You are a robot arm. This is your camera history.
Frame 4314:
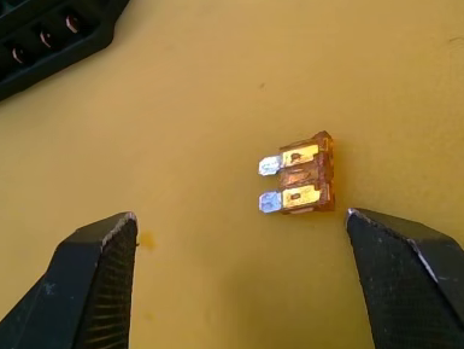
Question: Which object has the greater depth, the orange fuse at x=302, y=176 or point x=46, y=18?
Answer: Point x=46, y=18

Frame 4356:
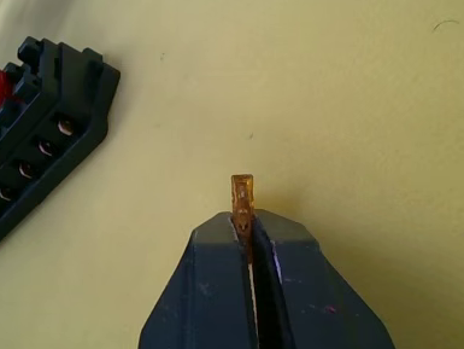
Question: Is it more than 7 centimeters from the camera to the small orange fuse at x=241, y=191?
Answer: Yep

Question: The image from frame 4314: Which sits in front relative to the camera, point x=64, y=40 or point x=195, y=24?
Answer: Point x=195, y=24

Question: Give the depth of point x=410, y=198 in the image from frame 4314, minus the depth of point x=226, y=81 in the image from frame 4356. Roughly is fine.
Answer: -3 centimeters

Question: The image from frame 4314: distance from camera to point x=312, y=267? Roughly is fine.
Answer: About 10 centimeters

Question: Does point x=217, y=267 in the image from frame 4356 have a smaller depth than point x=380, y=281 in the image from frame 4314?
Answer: Yep

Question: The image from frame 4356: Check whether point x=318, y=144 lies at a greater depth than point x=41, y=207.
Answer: Nope

